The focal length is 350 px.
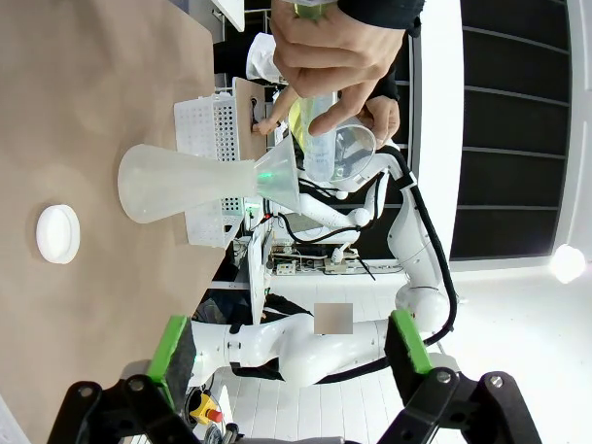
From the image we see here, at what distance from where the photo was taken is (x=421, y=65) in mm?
3749

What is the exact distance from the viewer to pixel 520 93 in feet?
13.113

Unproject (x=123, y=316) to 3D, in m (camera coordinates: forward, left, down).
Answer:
(0.390, 0.213, 0.117)

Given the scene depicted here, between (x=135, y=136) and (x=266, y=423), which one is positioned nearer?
(x=135, y=136)

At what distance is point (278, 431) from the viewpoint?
2.622m

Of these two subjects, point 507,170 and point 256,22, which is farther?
point 507,170

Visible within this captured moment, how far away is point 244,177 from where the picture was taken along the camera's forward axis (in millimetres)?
422

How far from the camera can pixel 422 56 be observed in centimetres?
370.6

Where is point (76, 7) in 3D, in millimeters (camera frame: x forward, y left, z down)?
(259, 223, -220)

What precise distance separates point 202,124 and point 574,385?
416.9cm

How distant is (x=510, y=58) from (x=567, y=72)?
3.895ft

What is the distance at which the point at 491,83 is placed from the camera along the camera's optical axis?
3950mm

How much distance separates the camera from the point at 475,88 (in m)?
3.984

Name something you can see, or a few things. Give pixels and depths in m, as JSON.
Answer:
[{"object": "flask", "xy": [176, 184], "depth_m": 0.403}]

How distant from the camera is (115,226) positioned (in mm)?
382

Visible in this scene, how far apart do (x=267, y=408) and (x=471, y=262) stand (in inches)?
148.44

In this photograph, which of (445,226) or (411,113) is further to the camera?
(445,226)

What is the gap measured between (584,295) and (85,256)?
19.649 feet
